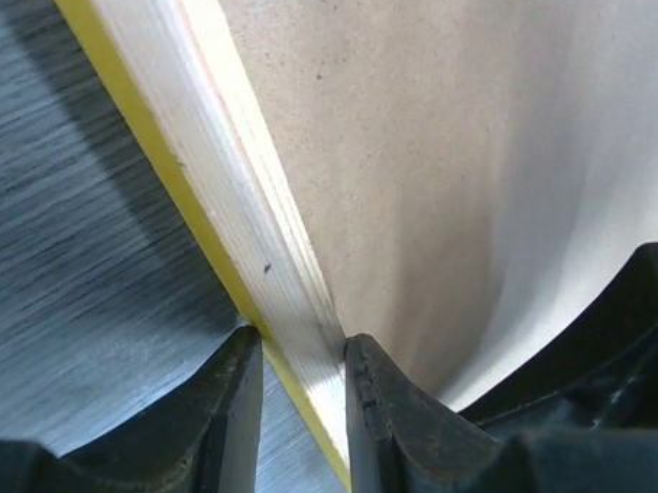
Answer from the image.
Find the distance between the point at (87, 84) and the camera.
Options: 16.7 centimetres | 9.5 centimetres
9.5 centimetres
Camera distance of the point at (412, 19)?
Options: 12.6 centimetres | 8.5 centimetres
12.6 centimetres
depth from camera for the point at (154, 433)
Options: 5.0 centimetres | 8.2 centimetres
8.2 centimetres
